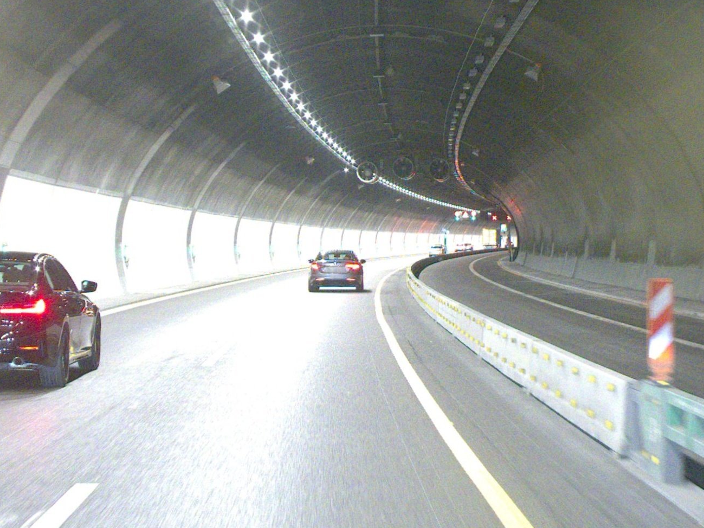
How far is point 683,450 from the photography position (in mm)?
11708

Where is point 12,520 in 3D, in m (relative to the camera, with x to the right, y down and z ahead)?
(-1.90, 1.42, 10.35)

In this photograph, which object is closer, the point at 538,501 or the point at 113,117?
the point at 538,501

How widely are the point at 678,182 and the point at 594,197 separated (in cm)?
2359

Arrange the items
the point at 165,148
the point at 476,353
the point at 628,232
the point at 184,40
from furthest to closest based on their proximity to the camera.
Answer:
the point at 628,232 → the point at 165,148 → the point at 184,40 → the point at 476,353

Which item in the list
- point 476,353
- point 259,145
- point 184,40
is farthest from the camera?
point 259,145

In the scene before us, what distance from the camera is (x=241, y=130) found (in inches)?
2768

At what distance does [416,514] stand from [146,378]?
11.1 metres

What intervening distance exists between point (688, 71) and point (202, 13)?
11.2 meters

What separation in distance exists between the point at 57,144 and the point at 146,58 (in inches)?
130

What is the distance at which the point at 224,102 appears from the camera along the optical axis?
5975 centimetres

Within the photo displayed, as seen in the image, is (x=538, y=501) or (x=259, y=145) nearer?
(x=538, y=501)

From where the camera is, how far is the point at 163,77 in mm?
47312

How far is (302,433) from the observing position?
15.3 metres

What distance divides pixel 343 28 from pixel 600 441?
137 ft

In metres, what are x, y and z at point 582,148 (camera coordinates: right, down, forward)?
(8.64, -4.28, 69.69)

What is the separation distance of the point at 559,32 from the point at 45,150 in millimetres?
15875

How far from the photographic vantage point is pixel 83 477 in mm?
12271

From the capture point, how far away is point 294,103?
74205mm

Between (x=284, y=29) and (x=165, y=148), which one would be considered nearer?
(x=284, y=29)

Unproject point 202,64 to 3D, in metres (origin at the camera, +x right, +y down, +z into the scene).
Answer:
(-4.03, -5.34, 49.98)

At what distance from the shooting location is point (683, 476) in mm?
11738

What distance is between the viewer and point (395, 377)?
21.7m
